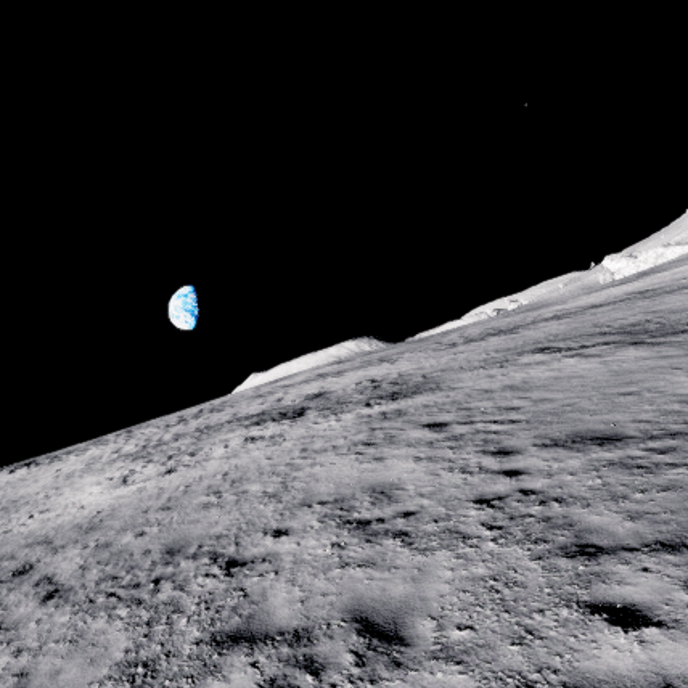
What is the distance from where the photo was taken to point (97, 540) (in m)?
12.7

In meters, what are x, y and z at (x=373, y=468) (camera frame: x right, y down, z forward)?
(0.68, 2.69, 11.44)

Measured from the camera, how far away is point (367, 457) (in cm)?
1251

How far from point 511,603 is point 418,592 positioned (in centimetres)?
113

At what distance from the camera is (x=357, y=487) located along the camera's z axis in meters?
10.4

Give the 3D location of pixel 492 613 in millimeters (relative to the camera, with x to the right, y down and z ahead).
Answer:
(1509, 2693, 5316)

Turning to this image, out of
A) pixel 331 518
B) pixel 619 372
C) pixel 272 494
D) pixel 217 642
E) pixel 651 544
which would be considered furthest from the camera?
pixel 619 372

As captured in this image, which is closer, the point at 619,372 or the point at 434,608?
the point at 434,608

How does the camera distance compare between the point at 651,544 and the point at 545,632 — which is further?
the point at 651,544

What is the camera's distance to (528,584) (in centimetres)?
561

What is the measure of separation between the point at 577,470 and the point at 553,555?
2529mm

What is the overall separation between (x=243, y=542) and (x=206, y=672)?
3619 millimetres

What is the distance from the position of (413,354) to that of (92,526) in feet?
91.9

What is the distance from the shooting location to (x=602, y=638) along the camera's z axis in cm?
452

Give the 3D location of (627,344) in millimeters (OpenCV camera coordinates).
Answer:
(10025, 14, 17705)

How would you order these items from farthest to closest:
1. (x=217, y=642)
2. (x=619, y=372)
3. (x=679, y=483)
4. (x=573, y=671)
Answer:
(x=619, y=372) → (x=679, y=483) → (x=217, y=642) → (x=573, y=671)

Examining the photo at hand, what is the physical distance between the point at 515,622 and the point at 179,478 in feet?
48.7

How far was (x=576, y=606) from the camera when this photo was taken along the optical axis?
5024mm

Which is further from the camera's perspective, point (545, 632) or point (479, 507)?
point (479, 507)

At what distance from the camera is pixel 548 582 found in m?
5.52

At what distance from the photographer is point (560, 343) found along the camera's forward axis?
22.4m

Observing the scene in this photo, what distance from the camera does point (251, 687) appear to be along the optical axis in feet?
17.4

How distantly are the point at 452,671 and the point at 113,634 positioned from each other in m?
4.97
